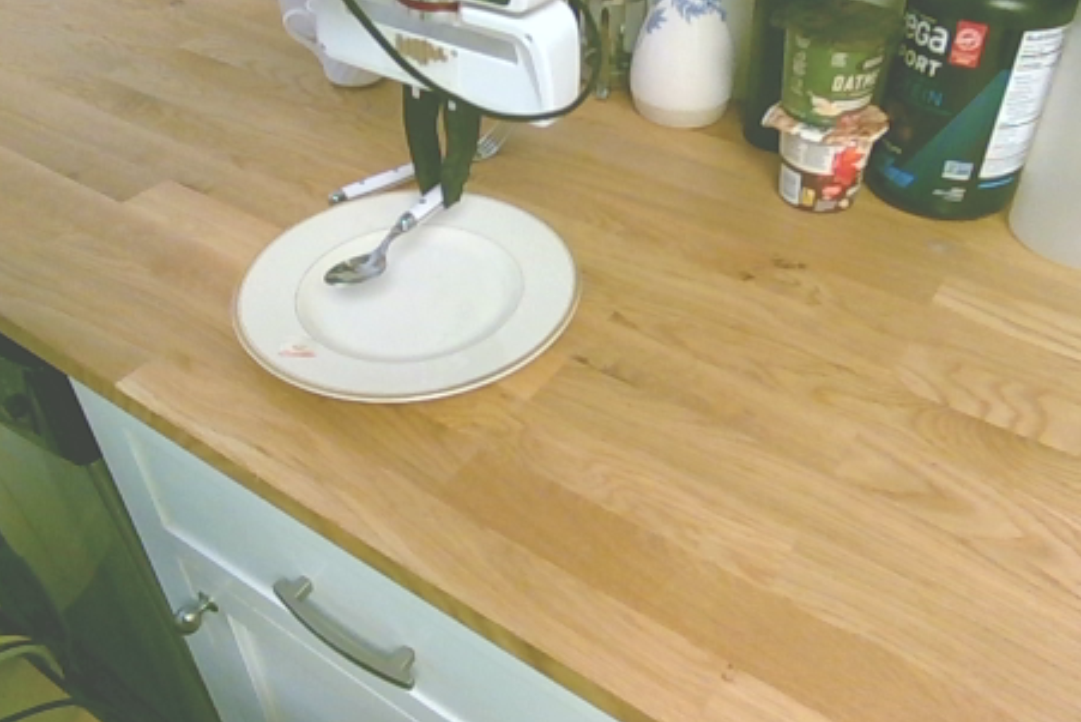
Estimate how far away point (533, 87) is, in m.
0.601
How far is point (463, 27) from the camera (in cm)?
60.8
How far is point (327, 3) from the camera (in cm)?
65.2
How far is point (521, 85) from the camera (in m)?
0.605
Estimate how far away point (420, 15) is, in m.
0.620
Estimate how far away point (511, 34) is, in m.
0.589
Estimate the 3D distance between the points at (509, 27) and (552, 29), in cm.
2.7
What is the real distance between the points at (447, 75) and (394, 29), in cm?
4.8
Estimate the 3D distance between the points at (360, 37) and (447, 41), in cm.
7.4
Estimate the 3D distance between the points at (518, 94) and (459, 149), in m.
0.081
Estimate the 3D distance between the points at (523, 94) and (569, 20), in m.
0.054
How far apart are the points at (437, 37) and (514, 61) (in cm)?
5.9
